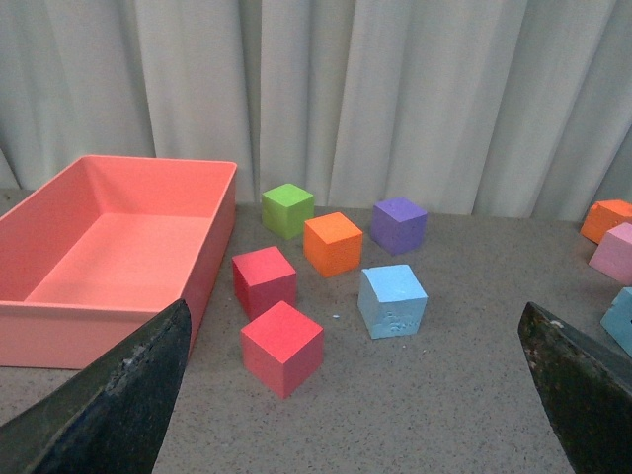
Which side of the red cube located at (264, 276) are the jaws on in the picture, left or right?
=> Right
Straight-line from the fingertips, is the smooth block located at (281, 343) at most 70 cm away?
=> Yes
